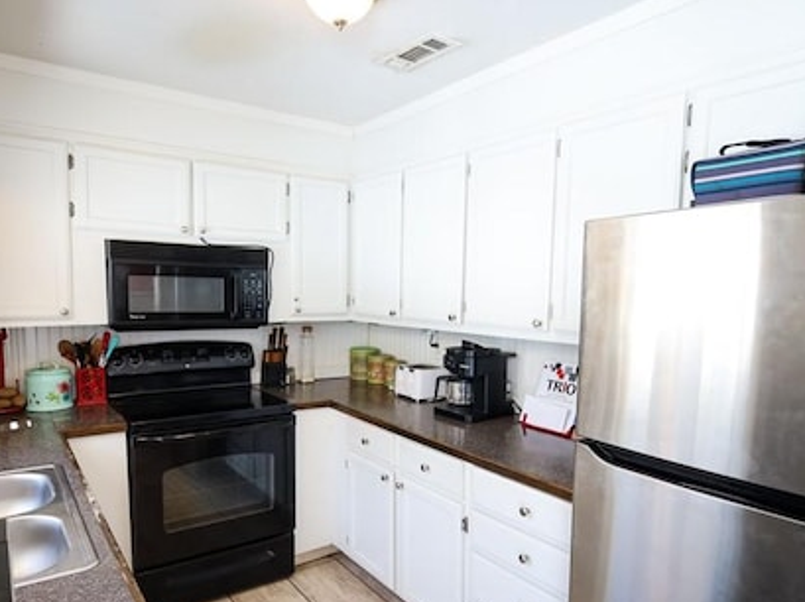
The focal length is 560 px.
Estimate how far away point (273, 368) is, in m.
3.267
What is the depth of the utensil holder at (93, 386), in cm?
270.3
